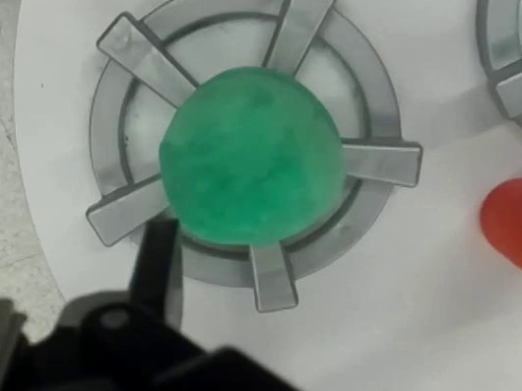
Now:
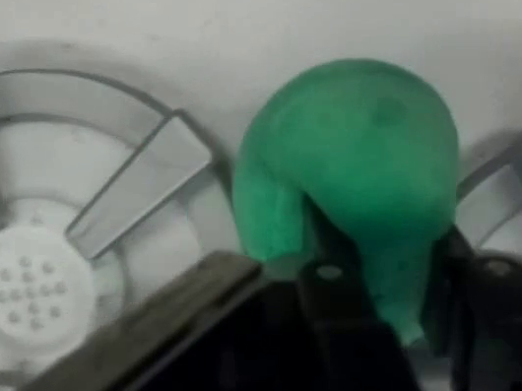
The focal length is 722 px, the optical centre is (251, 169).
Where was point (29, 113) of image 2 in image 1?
[187, 26]
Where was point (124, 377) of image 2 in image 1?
on the gripper
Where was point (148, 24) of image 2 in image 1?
out of view
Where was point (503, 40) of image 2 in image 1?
out of view
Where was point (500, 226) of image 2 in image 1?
out of view
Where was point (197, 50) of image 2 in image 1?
out of view
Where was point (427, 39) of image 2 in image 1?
out of view
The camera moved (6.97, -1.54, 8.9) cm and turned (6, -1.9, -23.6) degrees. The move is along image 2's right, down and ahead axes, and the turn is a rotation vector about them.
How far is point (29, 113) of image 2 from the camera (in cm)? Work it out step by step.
Same point in image 1: (187, 26)
Lens distortion: small
Without the rotation = (187, 26) rotated by (-6, 1.9, 23.6) degrees = (258, 93)
Shift in x = 258 - 29 = 229 px
Pixels from centre = 258 - 251 = 7 px
Depth = (focal length * move right - pixels from centre * move ahead) / shift = (722 * 6.97 - 7 * 8.9) / 229 = (5032.34 - 62.3) / 229 = 4970.04 / 229 = 21.7 cm
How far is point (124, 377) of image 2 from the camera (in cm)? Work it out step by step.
Same point in image 1: it moves with the camera, so can't triangulate
Depth by eye ≈ 9.9 cm
